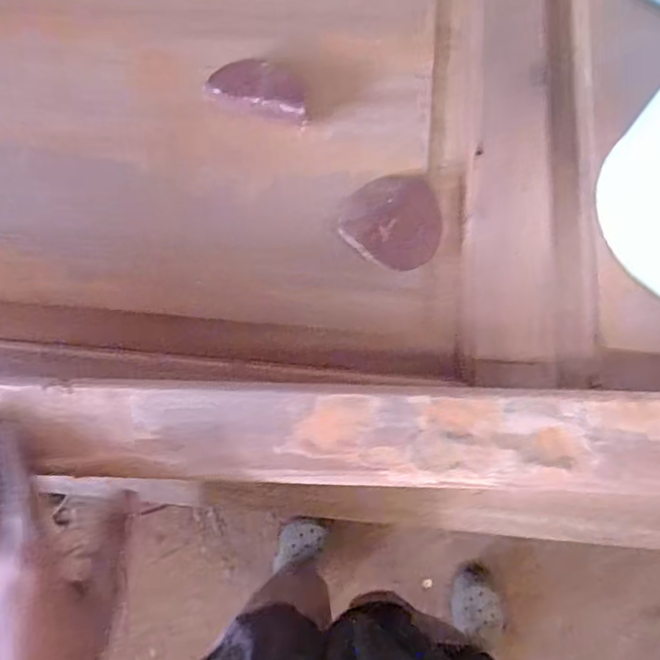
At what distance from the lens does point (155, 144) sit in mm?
472

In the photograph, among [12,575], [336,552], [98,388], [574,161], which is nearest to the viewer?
[12,575]

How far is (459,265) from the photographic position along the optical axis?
0.430m

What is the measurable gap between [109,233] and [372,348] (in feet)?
0.743

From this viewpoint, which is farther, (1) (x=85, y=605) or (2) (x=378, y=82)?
(2) (x=378, y=82)

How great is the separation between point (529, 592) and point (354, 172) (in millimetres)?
1181

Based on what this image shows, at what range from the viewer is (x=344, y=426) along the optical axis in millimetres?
338

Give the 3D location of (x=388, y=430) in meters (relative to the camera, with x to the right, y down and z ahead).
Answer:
(0.034, 0.059, 0.337)

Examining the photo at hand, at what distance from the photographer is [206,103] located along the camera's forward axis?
0.470m

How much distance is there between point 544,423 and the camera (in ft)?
1.101

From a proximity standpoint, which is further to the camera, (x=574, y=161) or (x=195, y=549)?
(x=195, y=549)

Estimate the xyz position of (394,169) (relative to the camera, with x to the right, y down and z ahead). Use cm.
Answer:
(5.2, -12.8, 45.8)

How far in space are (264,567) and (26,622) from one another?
1.145m

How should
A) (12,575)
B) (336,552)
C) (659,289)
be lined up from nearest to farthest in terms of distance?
(12,575)
(659,289)
(336,552)

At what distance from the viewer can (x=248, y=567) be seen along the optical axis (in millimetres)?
1356

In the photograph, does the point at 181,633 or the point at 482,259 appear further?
the point at 181,633

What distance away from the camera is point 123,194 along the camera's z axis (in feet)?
1.521

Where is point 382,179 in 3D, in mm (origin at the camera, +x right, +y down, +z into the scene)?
(41, -118, 452)

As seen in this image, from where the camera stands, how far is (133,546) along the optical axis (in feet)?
4.463

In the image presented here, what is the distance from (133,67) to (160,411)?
1.072 ft

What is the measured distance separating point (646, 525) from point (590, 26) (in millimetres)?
407

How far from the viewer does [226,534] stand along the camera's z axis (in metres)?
1.375

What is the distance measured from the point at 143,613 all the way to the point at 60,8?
1.258m
